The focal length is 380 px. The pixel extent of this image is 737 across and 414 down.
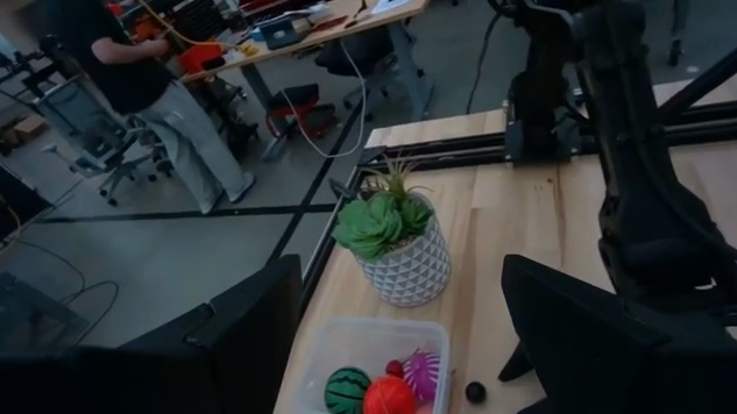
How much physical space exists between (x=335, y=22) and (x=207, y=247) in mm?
1651

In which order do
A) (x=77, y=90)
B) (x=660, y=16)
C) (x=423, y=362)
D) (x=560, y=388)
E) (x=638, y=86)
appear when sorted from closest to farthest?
(x=560, y=388)
(x=638, y=86)
(x=423, y=362)
(x=660, y=16)
(x=77, y=90)

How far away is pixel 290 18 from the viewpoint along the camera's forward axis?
2182mm

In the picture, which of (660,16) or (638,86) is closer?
(638,86)

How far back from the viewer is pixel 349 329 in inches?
19.13

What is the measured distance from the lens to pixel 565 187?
630mm

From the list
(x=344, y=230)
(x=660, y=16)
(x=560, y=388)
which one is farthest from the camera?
(x=660, y=16)

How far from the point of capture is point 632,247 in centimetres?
30.8

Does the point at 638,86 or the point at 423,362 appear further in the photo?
the point at 423,362

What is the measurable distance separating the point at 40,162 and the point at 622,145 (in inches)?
255.95

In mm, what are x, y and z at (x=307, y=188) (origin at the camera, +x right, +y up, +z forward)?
(-414, 123, 2593)

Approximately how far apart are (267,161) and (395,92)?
3.900 feet

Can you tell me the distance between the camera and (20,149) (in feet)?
16.971

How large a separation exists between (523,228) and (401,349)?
27.7cm

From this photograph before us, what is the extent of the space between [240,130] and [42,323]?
2.011m

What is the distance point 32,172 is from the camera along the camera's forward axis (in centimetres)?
480.3

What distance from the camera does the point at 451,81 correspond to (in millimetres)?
2863

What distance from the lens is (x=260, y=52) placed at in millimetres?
2355

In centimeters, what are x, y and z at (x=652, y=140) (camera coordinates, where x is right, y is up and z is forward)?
(23.3, 5.5, 30.5)

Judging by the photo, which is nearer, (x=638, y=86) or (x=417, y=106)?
(x=638, y=86)

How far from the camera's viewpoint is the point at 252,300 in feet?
0.247

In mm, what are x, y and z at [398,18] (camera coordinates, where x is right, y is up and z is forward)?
(157, 977, 1946)

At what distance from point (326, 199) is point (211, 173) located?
969mm
